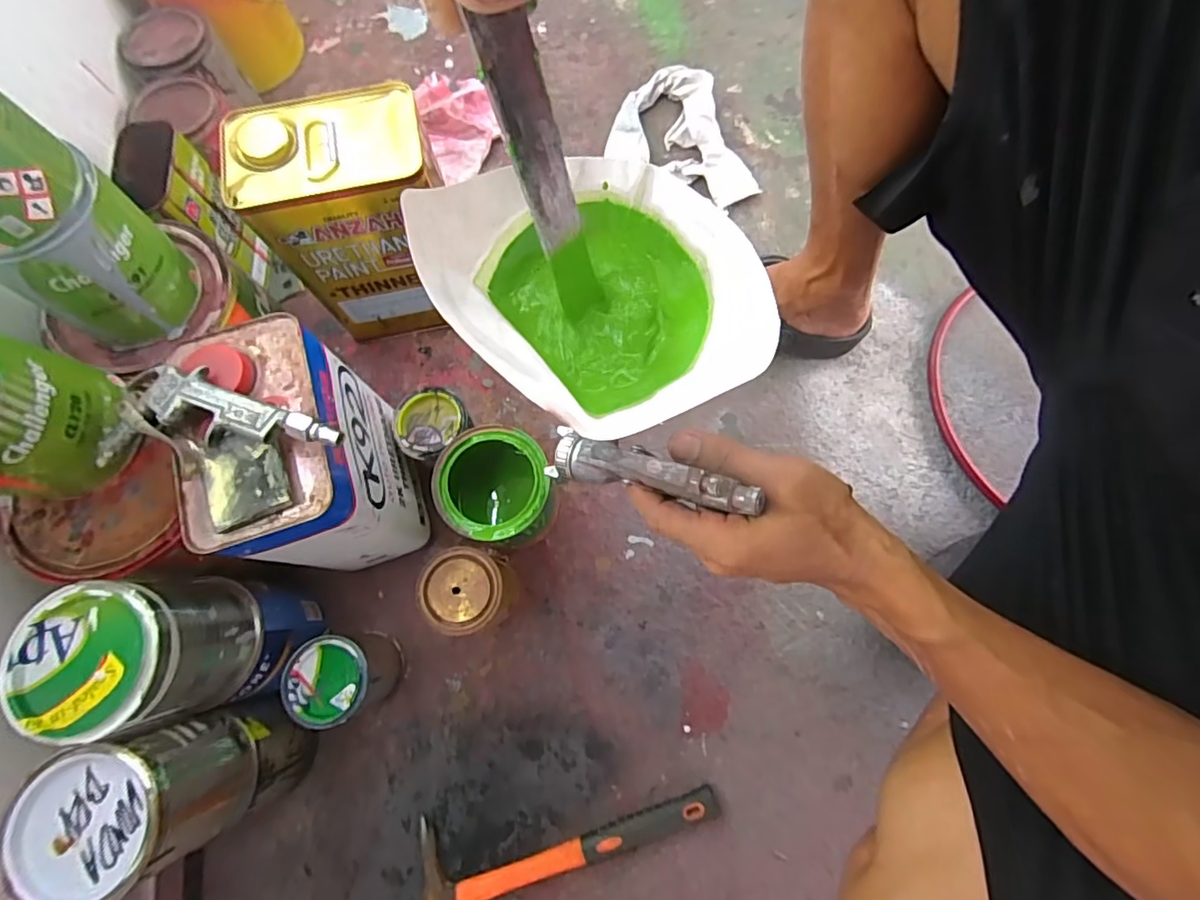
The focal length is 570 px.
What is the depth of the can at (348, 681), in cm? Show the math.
Edge pixels: (280, 676), (403, 676)
Physical size ≈ 11.9 cm
Apparent size = 403 - 280 = 123 px
Distance from the camera = focal length × physical size / apparent size = 570 × 11.9 / 123 = 55.1 cm
